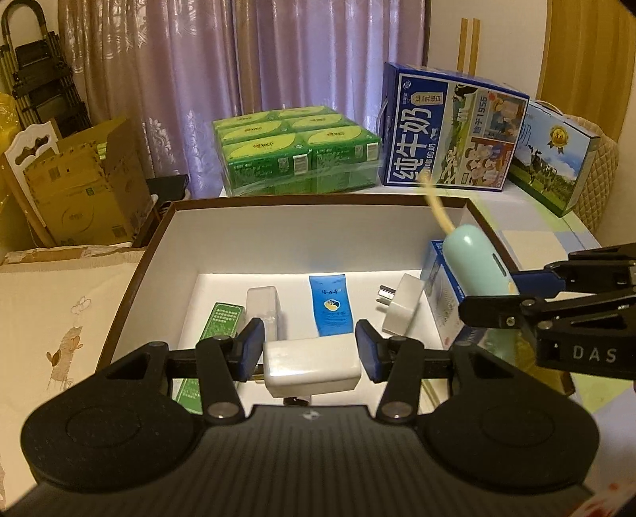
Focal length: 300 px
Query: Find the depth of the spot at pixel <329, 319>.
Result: Its depth is about 12.6 in.
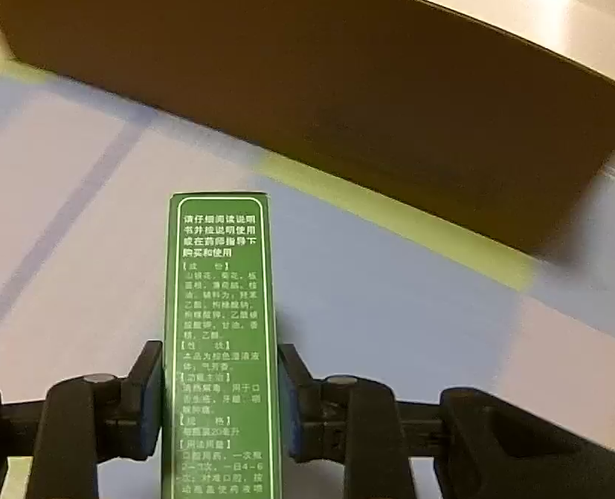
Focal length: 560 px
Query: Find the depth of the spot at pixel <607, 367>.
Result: Its depth is about 9.6 in.
